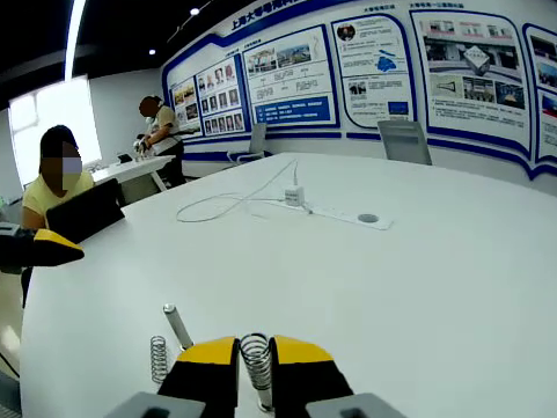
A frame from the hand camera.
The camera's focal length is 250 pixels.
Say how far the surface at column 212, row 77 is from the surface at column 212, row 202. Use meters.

Around 3.22 metres

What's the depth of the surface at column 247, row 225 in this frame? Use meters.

Around 0.47 metres

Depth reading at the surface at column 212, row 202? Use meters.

Around 0.62 metres

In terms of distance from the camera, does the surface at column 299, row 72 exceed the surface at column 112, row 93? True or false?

False

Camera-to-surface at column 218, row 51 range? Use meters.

Around 2.83 metres

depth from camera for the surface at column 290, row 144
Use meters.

Around 2.70 metres

